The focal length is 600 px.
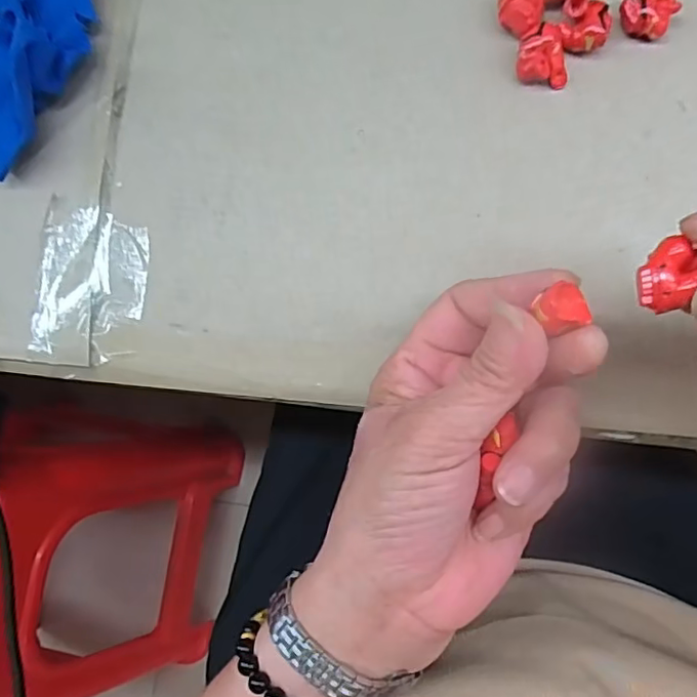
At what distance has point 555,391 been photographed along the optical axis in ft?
0.687

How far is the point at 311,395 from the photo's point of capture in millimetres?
262

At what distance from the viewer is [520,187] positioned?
0.255 metres

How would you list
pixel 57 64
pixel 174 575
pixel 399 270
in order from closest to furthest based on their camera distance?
pixel 399 270 < pixel 57 64 < pixel 174 575

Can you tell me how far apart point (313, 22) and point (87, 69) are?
10.8 centimetres

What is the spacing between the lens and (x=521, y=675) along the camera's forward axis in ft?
0.789

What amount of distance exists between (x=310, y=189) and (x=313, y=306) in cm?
5.1

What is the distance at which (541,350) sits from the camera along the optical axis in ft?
0.597

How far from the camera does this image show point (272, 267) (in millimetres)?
268

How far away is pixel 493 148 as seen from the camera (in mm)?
259

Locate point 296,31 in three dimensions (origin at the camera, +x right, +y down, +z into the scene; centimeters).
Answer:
(-2.2, -13.7, 28.0)

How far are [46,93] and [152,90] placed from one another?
4.9cm

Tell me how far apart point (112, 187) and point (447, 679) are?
0.270m

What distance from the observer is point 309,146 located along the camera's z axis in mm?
271

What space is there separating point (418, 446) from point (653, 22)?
7.58 inches

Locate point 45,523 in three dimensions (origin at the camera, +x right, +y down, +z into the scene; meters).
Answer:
(-0.323, 0.188, 0.627)

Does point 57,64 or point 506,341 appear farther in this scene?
point 57,64

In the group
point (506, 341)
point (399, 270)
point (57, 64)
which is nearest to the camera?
point (506, 341)

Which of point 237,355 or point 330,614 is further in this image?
point 237,355

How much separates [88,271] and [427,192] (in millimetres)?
159

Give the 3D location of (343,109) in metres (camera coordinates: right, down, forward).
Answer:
(-0.002, -0.101, 0.271)

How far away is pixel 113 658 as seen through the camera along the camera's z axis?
2.551ft

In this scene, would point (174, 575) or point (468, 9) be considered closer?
point (468, 9)
